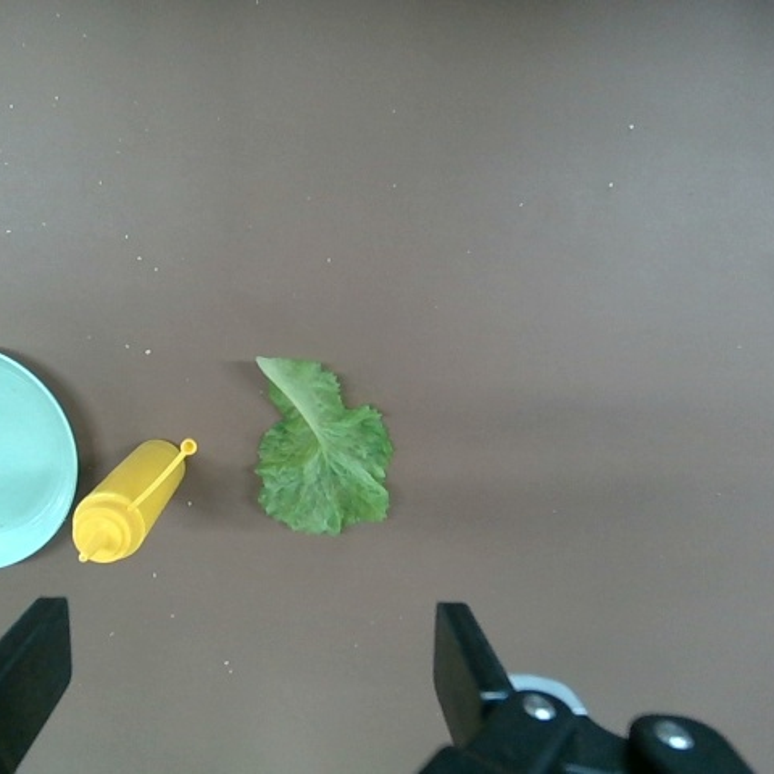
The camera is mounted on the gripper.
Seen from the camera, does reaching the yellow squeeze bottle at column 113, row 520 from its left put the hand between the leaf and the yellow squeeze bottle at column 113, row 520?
No.
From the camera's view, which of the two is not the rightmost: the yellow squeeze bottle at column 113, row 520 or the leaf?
The yellow squeeze bottle.
